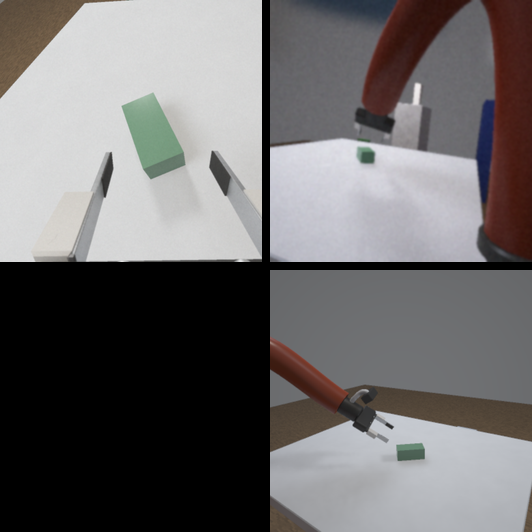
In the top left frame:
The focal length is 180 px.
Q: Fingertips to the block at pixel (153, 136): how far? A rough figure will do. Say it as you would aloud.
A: Sixty-four millimetres.
